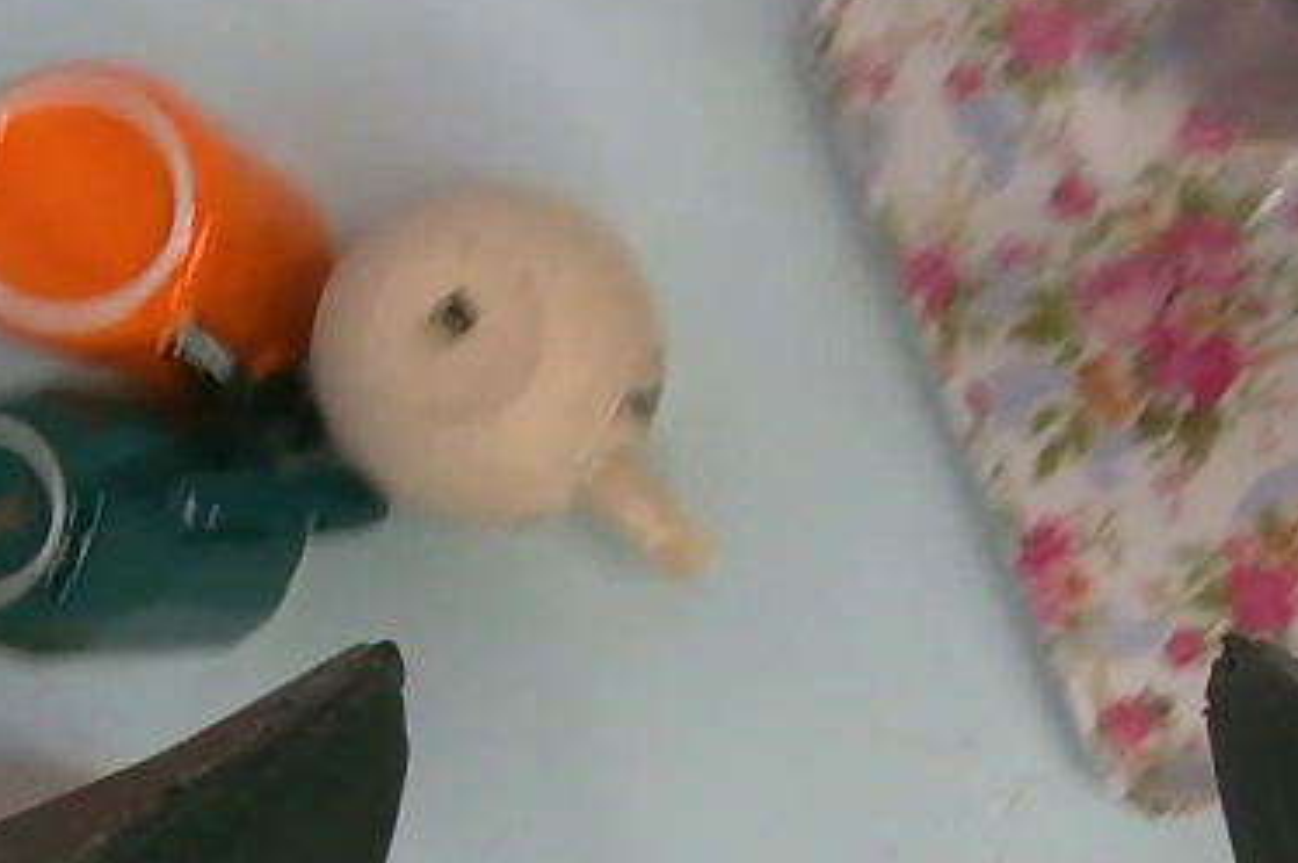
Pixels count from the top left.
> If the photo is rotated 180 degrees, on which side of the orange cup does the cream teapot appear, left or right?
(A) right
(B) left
B
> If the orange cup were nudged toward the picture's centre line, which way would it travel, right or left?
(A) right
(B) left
A
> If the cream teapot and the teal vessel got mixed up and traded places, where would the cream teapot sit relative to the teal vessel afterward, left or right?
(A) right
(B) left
B
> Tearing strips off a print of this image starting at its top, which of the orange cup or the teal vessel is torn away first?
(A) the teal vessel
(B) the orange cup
B
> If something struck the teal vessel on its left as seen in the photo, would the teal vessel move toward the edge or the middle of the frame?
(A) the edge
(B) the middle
B
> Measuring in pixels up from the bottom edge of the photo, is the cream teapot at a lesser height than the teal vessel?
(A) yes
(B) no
B
